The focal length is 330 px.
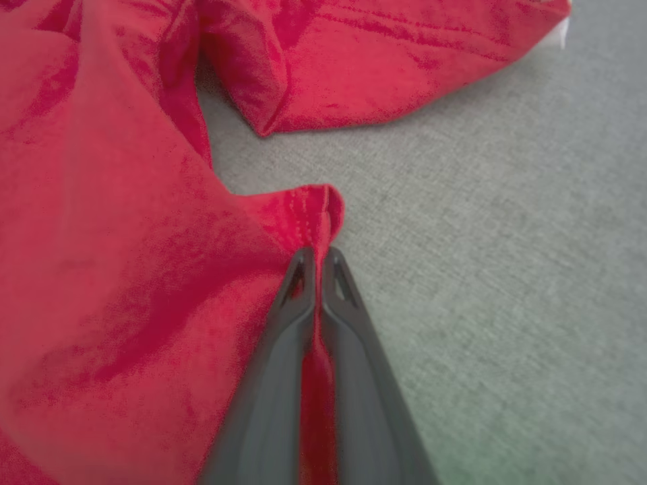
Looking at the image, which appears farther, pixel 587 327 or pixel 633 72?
pixel 633 72

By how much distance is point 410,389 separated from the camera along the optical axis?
8.7 centimetres

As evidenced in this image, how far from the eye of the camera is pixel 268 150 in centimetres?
12.0

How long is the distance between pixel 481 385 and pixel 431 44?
0.364 feet

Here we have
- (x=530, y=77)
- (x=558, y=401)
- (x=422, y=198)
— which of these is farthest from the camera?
(x=530, y=77)

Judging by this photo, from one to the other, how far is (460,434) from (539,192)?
3.24 inches

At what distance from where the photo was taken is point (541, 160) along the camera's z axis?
11.8 centimetres

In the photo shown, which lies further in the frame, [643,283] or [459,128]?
[459,128]

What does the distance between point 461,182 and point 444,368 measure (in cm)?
6.2

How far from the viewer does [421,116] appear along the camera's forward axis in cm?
12.6

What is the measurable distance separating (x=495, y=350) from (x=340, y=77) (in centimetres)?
10.5

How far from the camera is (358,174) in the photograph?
115 millimetres

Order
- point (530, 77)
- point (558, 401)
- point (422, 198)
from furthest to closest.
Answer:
point (530, 77)
point (422, 198)
point (558, 401)

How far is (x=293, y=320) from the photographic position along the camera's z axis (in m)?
0.07

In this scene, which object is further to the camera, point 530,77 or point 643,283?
point 530,77

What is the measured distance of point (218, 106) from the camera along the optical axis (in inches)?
5.08

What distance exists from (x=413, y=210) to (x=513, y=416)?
6.6cm

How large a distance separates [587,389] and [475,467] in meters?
0.04

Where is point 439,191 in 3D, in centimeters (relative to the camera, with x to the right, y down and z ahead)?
(3.9, -1.7, 11.1)

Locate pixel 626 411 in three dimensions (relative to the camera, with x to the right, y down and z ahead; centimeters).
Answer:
(8.3, 4.6, 8.3)

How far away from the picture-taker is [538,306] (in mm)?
95

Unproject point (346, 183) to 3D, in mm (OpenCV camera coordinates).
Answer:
(8, -20, 113)

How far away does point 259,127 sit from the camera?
0.400ft
